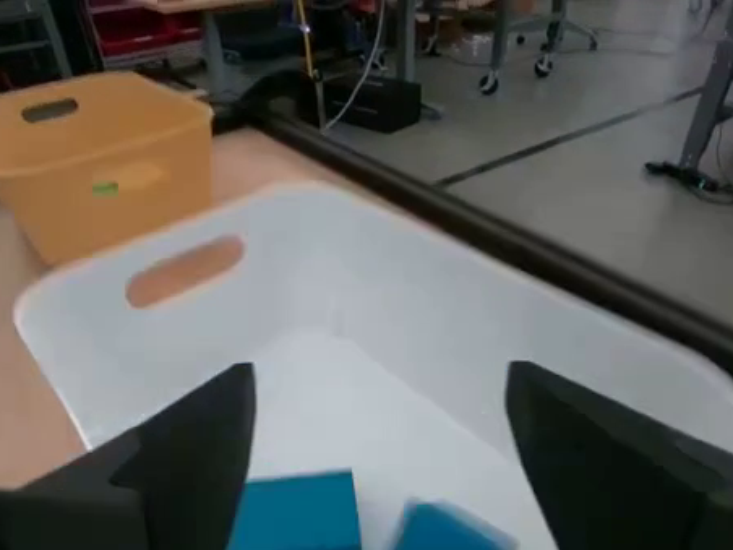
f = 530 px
How far vertically does the blue block near x=450, y=549 sit from the gripper's forward line, in the gripper's own frame?

83 mm down in the wrist view.

The blue block near x=450, y=549 — depth?

The depth is 171 mm.

In which lateral direction, left or right, does the blue block near x=450, y=549 sit relative to the gripper?

Looks like right.

